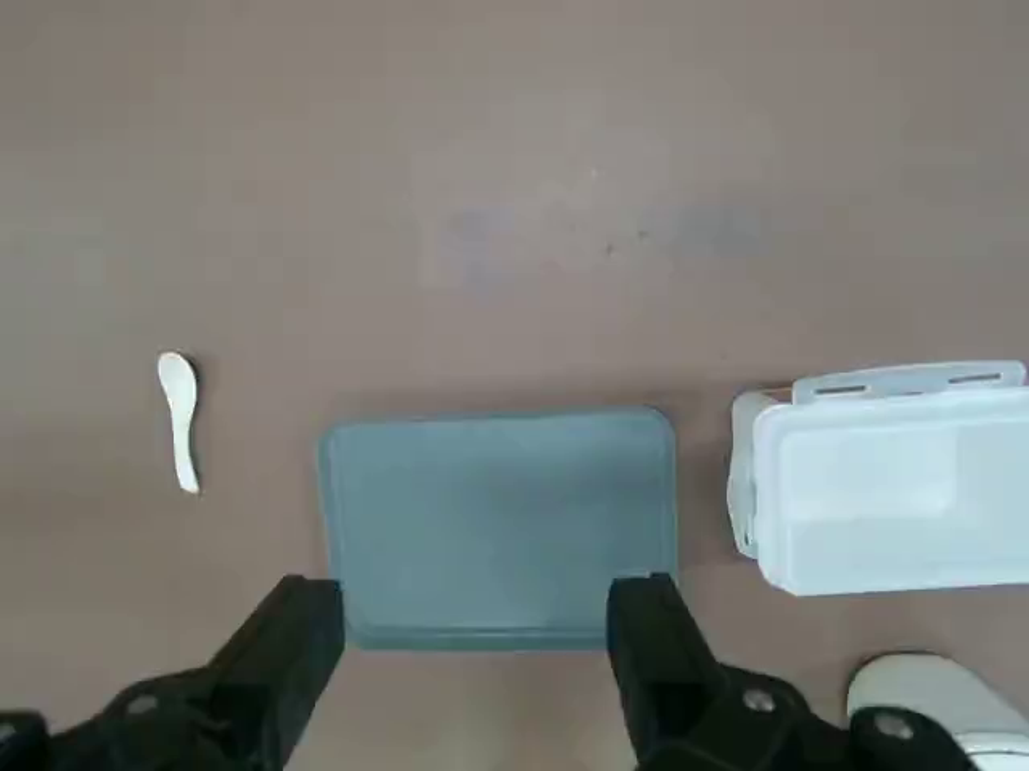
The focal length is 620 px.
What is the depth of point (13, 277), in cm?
62.8
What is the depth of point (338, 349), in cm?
61.0
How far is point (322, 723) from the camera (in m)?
0.692
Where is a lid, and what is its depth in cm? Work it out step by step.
Location: (484, 530)
Endpoints: (331, 544), (676, 525)
Size in pixels = sqrt((676 - 331)^2 + (544 - 525)^2) = 346 px
Physical size ≈ 34.9 cm
Distance = focal length * physical size / size in pixels = 620 * 34.9 / 346 = 62.5 cm
